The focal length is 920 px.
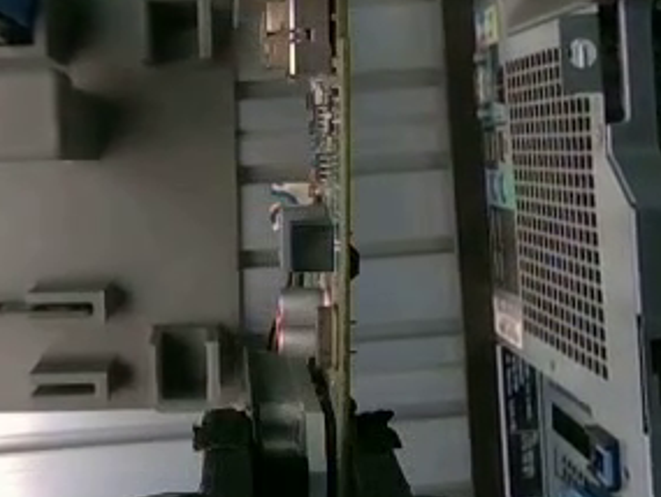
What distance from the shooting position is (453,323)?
44.6cm

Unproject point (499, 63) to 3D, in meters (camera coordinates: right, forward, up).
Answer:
(0.070, 0.386, 0.078)

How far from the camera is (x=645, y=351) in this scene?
0.920ft

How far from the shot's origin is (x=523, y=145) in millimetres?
368

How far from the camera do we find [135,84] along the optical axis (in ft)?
1.359

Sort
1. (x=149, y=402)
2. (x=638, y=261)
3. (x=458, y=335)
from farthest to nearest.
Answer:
(x=458, y=335)
(x=149, y=402)
(x=638, y=261)

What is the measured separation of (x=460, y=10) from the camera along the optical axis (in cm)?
41.3

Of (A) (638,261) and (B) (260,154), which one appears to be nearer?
(A) (638,261)

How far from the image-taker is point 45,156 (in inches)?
10.99

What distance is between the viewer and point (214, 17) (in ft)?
1.359

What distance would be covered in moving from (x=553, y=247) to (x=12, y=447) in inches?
10.53

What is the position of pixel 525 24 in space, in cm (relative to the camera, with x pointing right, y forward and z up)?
(7.3, 34.9, 8.5)

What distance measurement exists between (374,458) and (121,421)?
0.320 meters

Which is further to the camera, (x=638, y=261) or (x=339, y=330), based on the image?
(x=638, y=261)

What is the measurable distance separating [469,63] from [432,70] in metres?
0.022

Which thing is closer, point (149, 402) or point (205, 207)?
point (149, 402)

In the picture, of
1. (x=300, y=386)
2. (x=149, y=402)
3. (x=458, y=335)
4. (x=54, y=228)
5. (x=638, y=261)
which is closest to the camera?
(x=300, y=386)

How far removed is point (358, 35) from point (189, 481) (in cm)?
22.6

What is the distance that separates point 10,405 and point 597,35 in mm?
304

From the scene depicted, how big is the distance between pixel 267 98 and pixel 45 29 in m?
0.109

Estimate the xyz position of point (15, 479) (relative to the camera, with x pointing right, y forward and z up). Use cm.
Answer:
(-15.2, 43.6, -11.1)

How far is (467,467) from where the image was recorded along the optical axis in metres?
0.451

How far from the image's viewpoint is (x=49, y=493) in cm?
43.7
